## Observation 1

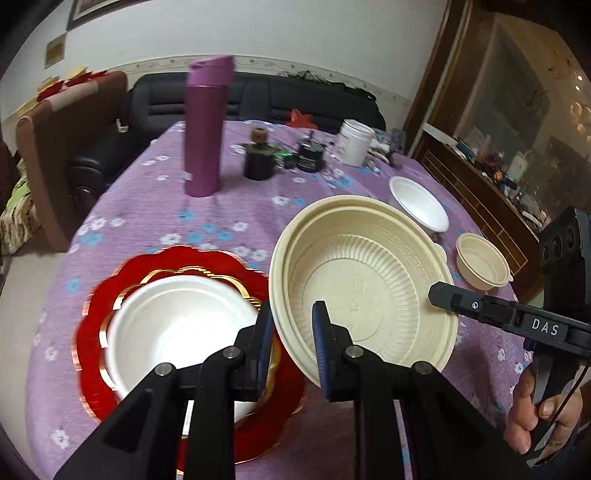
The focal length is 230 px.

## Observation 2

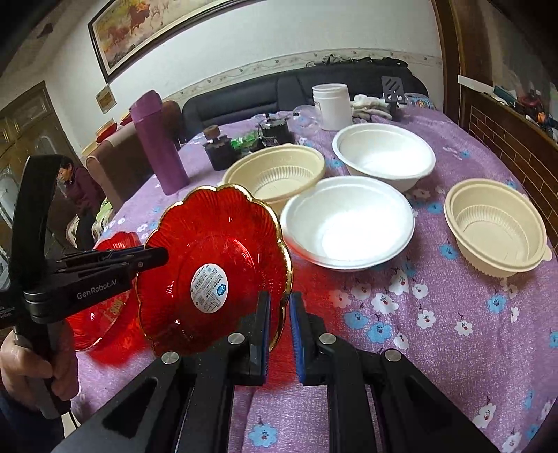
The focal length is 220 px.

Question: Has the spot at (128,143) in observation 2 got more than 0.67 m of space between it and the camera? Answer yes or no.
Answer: Yes.

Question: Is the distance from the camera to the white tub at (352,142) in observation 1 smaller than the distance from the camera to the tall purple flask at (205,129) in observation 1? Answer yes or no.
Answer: No.

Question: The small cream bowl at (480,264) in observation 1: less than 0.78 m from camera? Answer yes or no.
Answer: Yes.

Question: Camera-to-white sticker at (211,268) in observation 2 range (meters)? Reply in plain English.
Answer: It's 0.180 m away.

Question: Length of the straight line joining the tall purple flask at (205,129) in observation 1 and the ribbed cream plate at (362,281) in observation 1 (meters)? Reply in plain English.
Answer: That's roughly 0.280 m.

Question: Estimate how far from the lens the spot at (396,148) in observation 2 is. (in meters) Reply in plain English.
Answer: The spot at (396,148) in observation 2 sits about 0.290 m away.

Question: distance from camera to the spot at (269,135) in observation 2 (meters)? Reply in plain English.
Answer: Close to 0.417 m.

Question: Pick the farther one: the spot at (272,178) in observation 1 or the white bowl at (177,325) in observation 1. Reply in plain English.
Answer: the spot at (272,178) in observation 1

